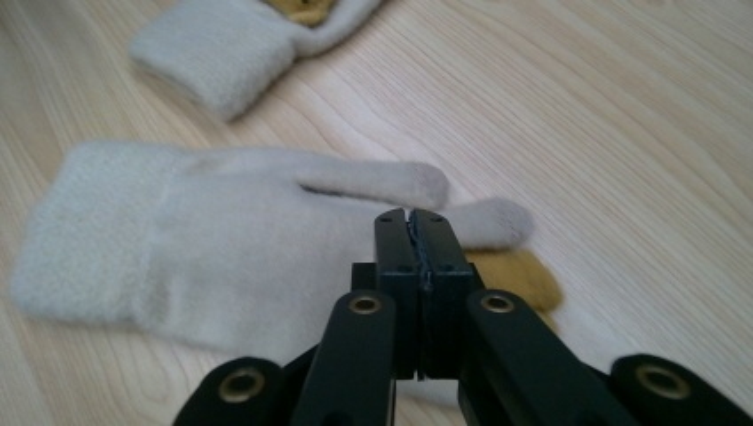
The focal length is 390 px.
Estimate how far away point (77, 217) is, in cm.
14.5
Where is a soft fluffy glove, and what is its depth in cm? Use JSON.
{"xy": [199, 244], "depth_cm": 14.2}
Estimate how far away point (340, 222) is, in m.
0.137
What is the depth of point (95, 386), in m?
0.141
